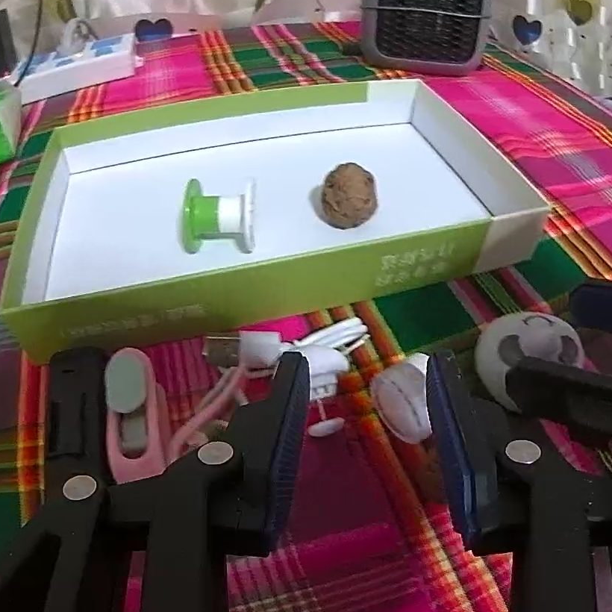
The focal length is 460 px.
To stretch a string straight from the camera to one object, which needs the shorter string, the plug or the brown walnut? The plug.
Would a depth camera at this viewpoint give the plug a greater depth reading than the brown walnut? No.
